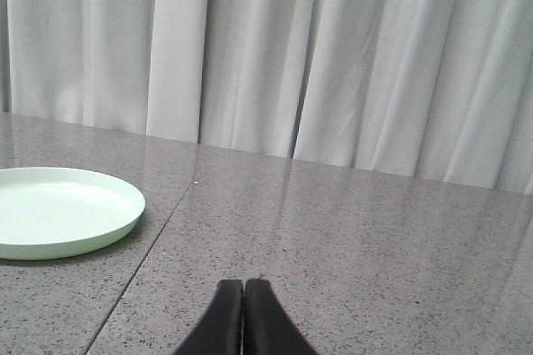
Quick one: lateral offset from the jaws to the plate located at (21, 212)?
Answer: left: 21.4 centimeters
What is the projected distance from the fingertips to the plate located at (21, 212) along the approach direction?
Answer: 29.7 centimeters
